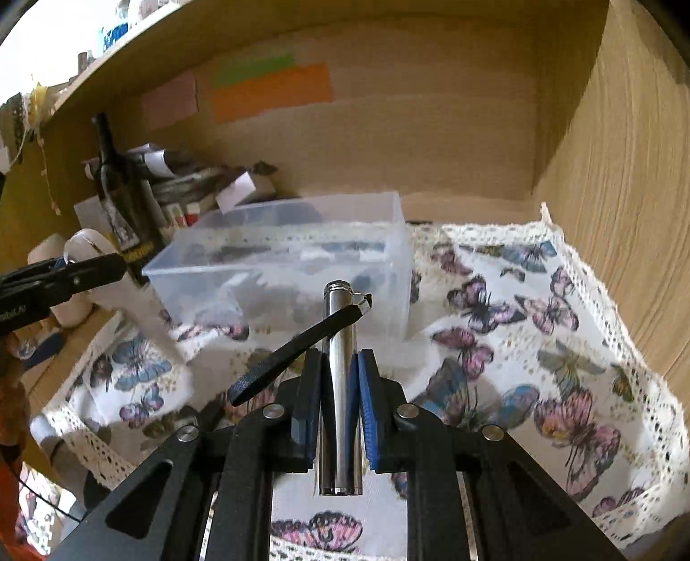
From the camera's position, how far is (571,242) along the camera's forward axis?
0.26 metres

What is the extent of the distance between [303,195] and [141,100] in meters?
0.42

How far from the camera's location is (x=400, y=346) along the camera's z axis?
22.2cm

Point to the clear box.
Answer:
(389, 209)

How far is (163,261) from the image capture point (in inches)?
10.11

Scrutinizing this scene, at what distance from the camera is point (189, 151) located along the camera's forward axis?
0.42 m

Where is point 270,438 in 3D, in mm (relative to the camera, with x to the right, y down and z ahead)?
(-21, 45, 68)

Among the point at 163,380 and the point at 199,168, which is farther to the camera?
the point at 199,168

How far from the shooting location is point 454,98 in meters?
0.32

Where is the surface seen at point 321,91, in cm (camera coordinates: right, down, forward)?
(-3.2, -28.5, 34.5)

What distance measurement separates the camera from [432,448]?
6.1cm

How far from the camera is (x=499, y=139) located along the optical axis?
1.099ft

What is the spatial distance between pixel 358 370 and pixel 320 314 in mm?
128

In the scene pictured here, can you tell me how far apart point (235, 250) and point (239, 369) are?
0.739ft

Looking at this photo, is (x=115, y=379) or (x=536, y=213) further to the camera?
(x=536, y=213)

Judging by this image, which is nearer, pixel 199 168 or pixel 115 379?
pixel 115 379

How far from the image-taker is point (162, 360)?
22.7 centimetres

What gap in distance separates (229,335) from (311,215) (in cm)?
18.6

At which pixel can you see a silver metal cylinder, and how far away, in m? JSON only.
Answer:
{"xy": [342, 353], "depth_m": 0.114}
